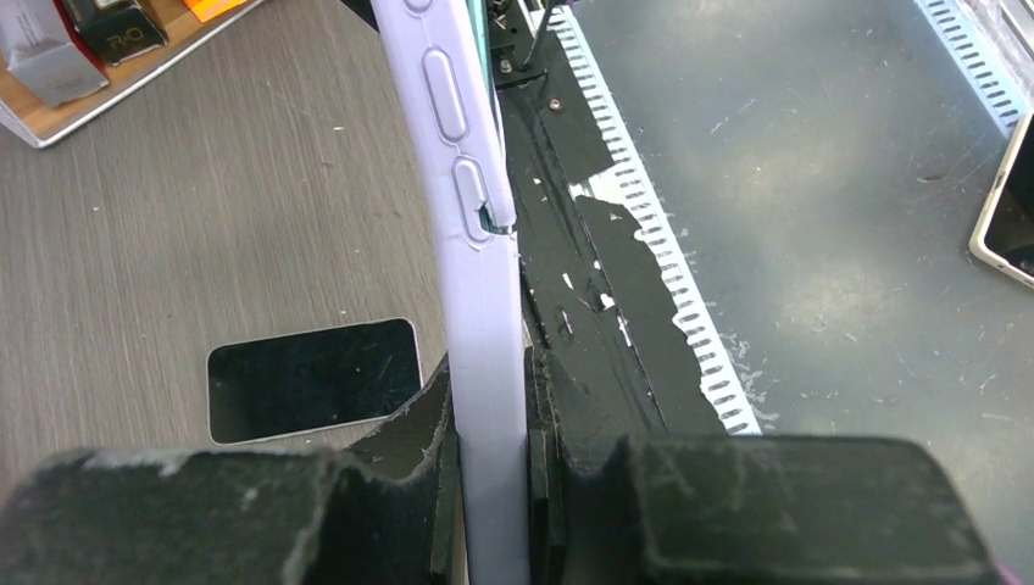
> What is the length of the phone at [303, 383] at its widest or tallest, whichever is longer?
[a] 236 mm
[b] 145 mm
b
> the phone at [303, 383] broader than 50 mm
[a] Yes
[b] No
a
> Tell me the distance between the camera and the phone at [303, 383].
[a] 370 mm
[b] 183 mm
a
